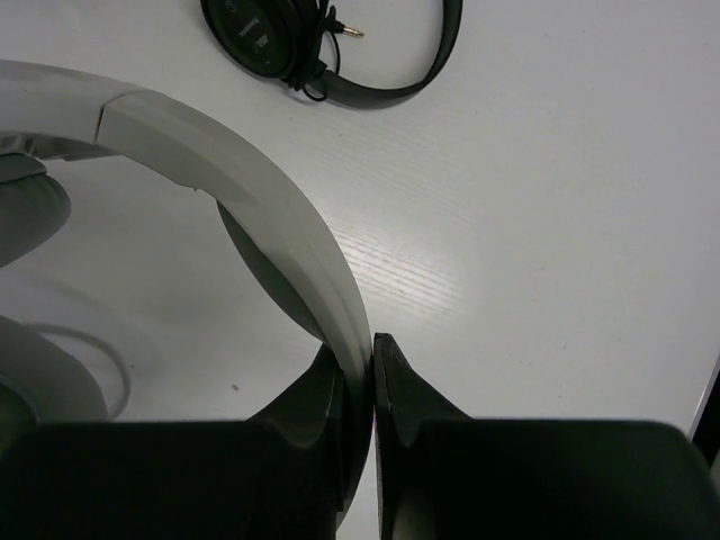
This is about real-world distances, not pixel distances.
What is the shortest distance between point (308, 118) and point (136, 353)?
0.663 feet

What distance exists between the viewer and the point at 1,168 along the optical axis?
10.2 cm

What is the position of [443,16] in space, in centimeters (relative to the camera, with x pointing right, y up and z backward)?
(5.6, 19.2, -32.5)

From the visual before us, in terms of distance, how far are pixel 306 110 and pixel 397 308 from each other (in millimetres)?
159

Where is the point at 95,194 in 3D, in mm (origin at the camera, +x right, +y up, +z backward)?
(-178, 53, -286)

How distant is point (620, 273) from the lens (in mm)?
387

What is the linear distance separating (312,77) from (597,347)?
324 mm

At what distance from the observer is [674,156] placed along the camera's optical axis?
0.389 meters

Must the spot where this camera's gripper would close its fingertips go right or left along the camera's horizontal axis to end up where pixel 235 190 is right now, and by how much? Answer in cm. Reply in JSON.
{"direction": "left", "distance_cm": 2.6}

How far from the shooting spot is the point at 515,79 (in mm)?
347

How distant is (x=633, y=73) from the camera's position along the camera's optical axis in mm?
371

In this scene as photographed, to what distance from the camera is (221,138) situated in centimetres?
10.0

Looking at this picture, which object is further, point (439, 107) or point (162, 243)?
point (439, 107)

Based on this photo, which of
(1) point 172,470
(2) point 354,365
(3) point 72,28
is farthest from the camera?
(3) point 72,28

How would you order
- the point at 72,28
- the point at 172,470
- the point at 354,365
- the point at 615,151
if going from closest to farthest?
the point at 172,470, the point at 354,365, the point at 72,28, the point at 615,151

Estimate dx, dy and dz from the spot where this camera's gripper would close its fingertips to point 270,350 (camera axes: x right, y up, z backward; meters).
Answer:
(-0.068, -0.033, -0.173)

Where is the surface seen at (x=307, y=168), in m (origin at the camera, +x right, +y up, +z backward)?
(-0.043, 0.077, -0.316)

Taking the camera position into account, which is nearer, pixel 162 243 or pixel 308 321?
pixel 308 321

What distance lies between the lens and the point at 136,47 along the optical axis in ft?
0.929

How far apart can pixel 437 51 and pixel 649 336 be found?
1.027 feet

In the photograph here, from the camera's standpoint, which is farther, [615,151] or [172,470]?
[615,151]

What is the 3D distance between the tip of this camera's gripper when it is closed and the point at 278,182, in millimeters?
65

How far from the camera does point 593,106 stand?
36.5cm

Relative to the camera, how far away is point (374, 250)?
33.3cm

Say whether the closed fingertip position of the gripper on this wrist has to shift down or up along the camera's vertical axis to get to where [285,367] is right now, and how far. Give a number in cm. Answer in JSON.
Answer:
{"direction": "down", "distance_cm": 4.6}

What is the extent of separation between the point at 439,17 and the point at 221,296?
10.24 inches

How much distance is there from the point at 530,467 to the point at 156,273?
310 millimetres
